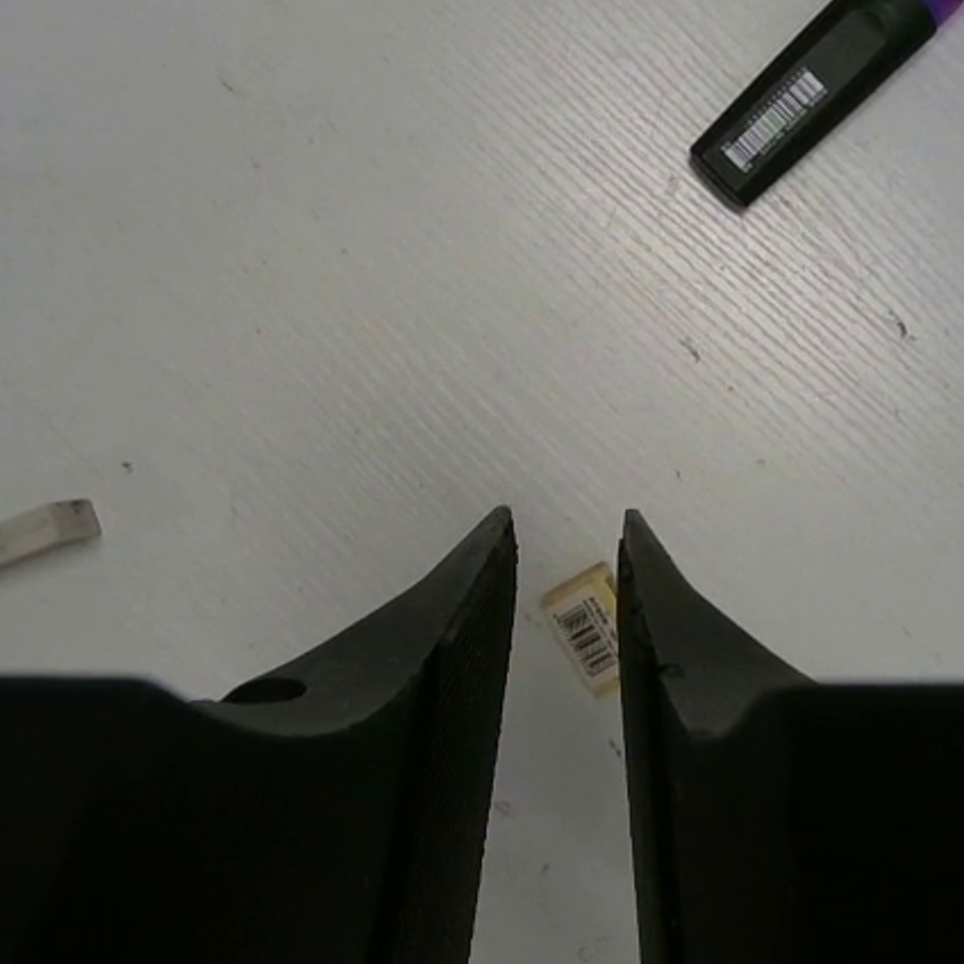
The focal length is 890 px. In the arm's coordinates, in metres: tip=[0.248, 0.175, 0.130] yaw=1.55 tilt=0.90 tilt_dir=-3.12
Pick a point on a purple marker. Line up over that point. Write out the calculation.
Purple marker: pixel (883, 19)
Spot straight below the gripper: (601, 490)
Error right in the picture: about 0.077 m
Error up in the picture: about 0.133 m
Picture right, in the arm's axes = (cos(yaw), sin(yaw)) = (cos(1.55), sin(1.55)) = (0.021, 1.000)
Picture up, in the arm's axes = (-sin(yaw), cos(yaw)) = (-1.000, 0.021)
Move = error right * picture right + error up * picture up = 0.077 * (0.021, 1.000) + 0.133 * (-1.000, 0.021) = (-0.131, 0.080) m
Goal = tip + move = (0.248, 0.175) + (-0.131, 0.080) = (0.117, 0.255) m
Length of the move = sqrt((-0.131)^2 + 0.080^2) = 0.153 m
Already lined up (within 0.02 m)? 0.153 >= 0.02, so no
